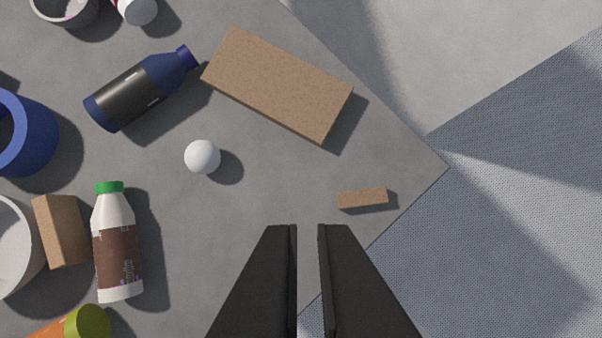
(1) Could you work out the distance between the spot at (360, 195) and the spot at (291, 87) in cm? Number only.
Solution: 15.6
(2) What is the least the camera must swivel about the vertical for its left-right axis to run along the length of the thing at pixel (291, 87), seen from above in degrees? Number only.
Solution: 30
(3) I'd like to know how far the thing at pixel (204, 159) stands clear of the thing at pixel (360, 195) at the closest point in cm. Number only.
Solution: 14.7
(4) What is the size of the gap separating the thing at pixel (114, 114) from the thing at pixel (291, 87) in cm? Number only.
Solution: 1.1
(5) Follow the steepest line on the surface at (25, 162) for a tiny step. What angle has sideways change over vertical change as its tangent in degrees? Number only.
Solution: 0
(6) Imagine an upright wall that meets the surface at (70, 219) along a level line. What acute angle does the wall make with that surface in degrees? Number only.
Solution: 0
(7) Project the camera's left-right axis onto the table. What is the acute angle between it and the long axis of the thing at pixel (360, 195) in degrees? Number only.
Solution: 8
